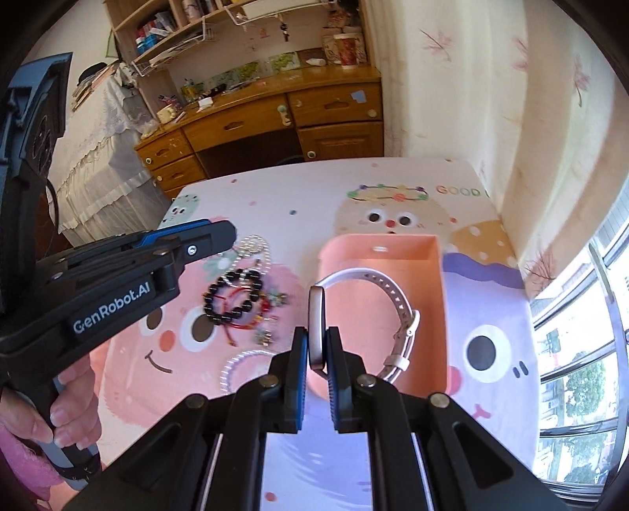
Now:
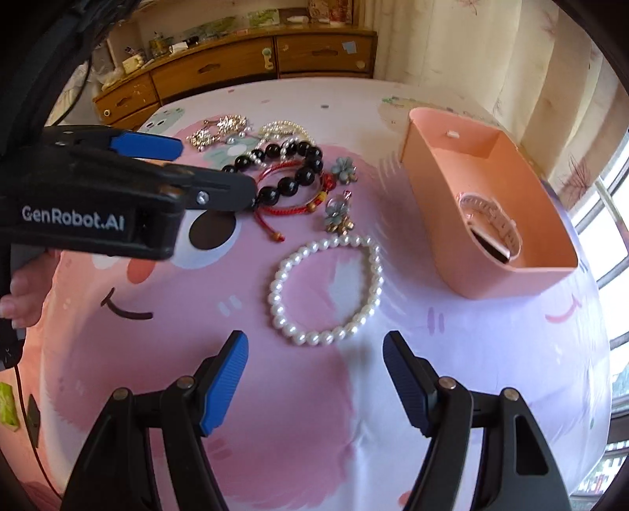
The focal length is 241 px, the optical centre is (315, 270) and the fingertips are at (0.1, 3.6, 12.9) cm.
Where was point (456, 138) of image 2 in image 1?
[383, 251]
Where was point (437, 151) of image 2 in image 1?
[368, 261]
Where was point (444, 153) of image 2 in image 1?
[375, 263]
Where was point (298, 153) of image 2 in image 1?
[252, 279]
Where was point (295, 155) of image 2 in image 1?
[251, 279]
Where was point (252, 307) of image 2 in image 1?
[214, 380]
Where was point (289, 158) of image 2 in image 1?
[248, 282]
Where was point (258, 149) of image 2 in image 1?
[230, 272]
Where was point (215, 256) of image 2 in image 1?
[202, 346]
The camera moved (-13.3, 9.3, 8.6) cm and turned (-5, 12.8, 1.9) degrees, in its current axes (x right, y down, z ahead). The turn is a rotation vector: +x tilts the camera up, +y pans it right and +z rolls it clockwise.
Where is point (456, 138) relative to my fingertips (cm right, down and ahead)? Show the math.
Match in image 1: (383, 251)
Lens distortion: too large to triangulate
Estimated depth ~ 19.8 cm
Right of the camera ~ 15.3 cm
Down from the camera ~ -14.3 cm
Offset = (right, down, depth) - fingertips = (15.3, -14.3, 19.8) - (0.1, 3.6, 12.9) = (15.2, -17.9, 6.9) cm
Between the fingers? no
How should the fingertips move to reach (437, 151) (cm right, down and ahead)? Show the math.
Match in image 1: (368, 261)
Lens distortion: too large to triangulate
Estimated depth ~ 21.2 cm
Right of the camera ~ 13.2 cm
Down from the camera ~ -12.9 cm
Offset = (right, down, depth) - fingertips = (13.2, -12.9, 21.2) - (0.1, 3.6, 12.9) = (13.1, -16.5, 8.3) cm
Between the fingers? no
